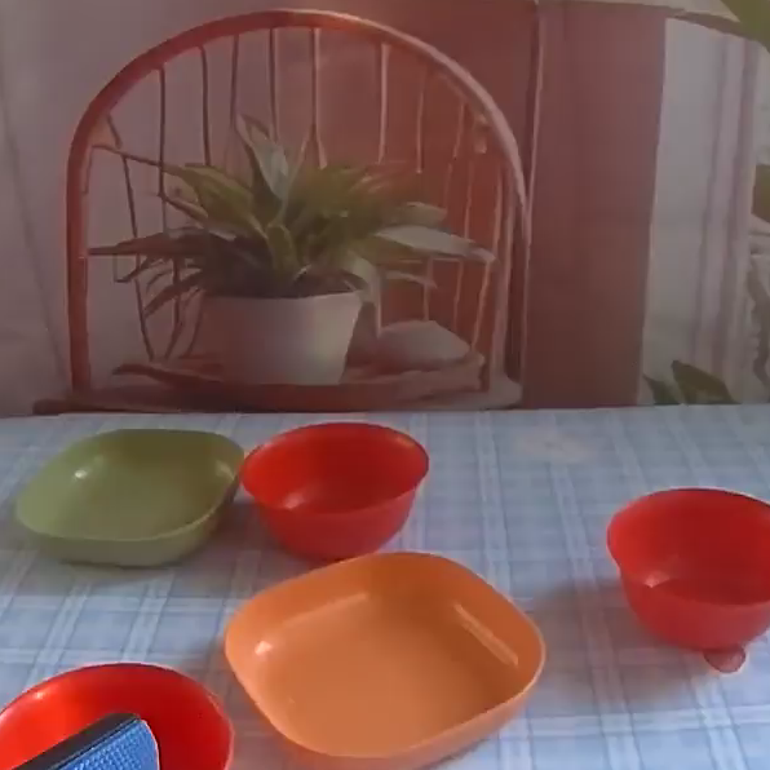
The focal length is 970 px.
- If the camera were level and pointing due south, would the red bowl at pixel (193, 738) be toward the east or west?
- east
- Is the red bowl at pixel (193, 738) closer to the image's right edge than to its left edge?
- no
